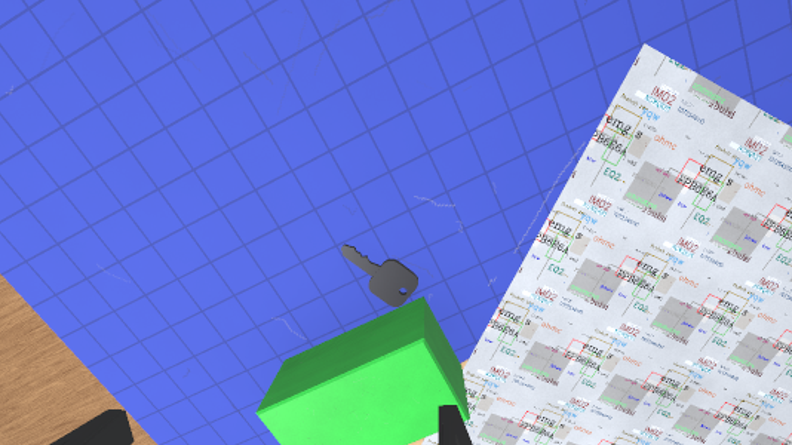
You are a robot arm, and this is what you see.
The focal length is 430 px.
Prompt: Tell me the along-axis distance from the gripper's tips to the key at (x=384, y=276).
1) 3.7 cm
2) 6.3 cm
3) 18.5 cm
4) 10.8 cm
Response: 4

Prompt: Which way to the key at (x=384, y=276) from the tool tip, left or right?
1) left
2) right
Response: 2

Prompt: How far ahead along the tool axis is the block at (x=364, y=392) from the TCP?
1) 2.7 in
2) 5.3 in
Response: 1

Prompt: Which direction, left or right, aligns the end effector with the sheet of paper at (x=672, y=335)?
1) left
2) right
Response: 2

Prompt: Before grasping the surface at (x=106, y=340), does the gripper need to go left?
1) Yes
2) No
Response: 1

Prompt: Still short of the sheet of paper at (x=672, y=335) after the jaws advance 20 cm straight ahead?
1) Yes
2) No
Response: 2

